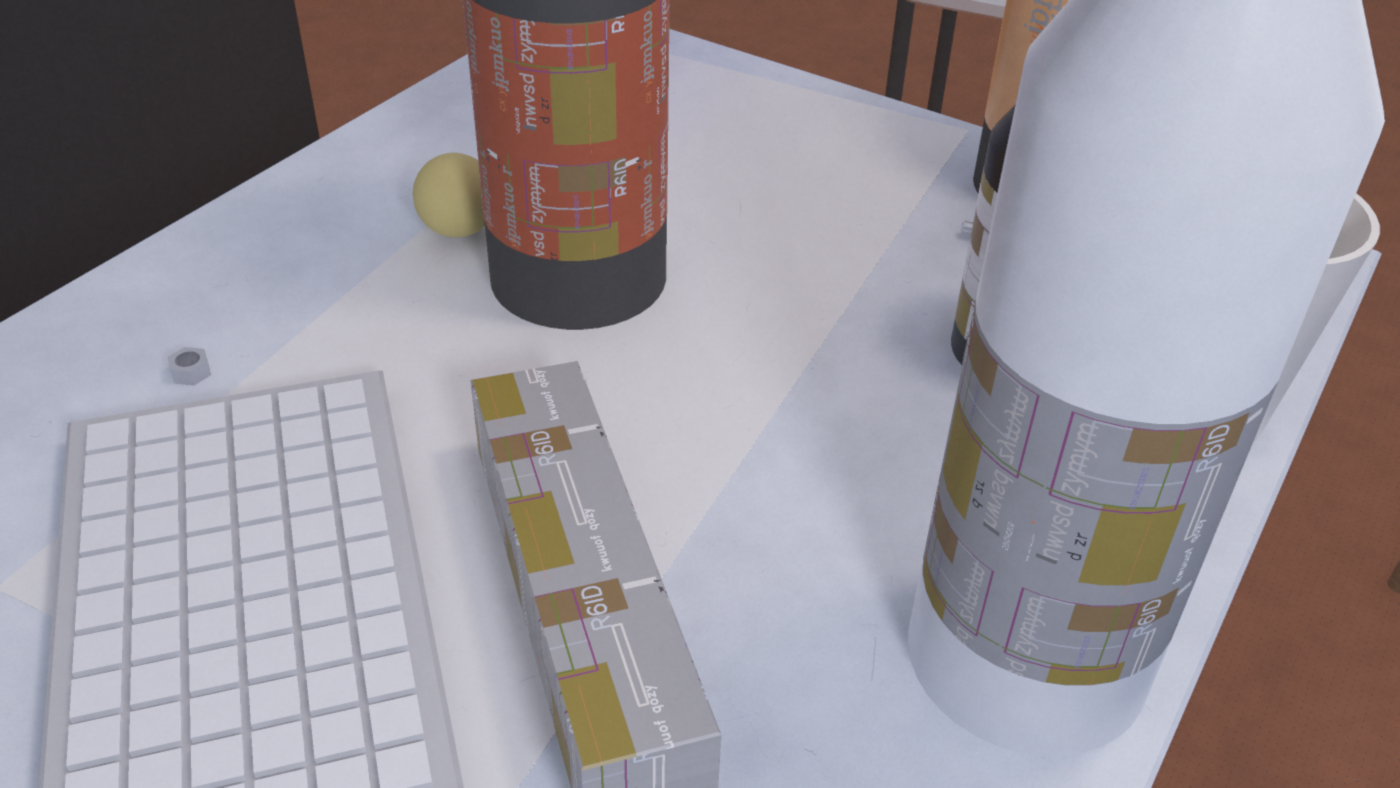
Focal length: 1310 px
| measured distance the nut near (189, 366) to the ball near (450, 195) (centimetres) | 15 |
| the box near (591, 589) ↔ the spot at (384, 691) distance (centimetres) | 8 |
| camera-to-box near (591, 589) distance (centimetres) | 45 |
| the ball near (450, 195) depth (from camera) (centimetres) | 65 |
